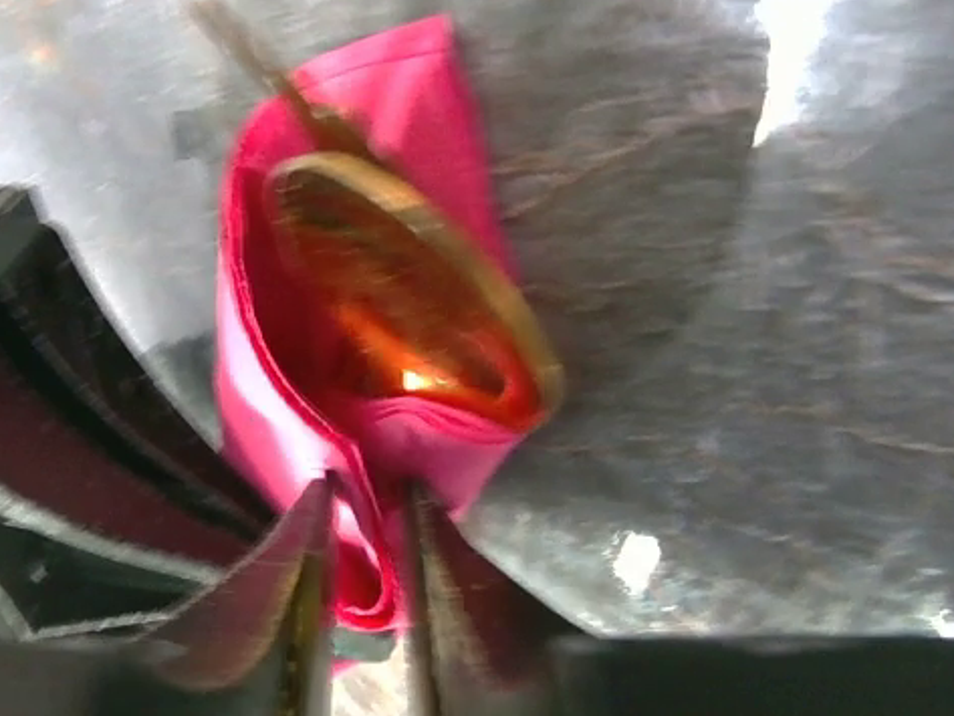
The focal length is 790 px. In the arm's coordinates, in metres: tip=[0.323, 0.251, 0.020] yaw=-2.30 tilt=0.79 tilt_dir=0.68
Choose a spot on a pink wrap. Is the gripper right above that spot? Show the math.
Pink wrap: pixel (398, 81)
Where the gripper would land: (408, 467)
Gap right in the picture: about 0.004 m
Gap up in the picture: about 0.080 m
Picture right, in the arm's axes = (cos(yaw), sin(yaw)) = (cos(-2.30), sin(-2.30)) = (-0.666, -0.746)
Picture up, in the arm's axes = (-sin(yaw), cos(yaw)) = (0.746, -0.666)
Move = gap right * picture right + gap up * picture up = 0.004 * (-0.666, -0.746) + 0.080 * (0.746, -0.666) = (0.057, -0.056) m
Target = tip + move = (0.323, 0.251) + (0.057, -0.056) = (0.380, 0.195) m
Length of the move = sqrt(0.057^2 + (-0.056)^2) = 0.080 m
Lined up (within 0.02 m)? 0.080 >= 0.02, so no
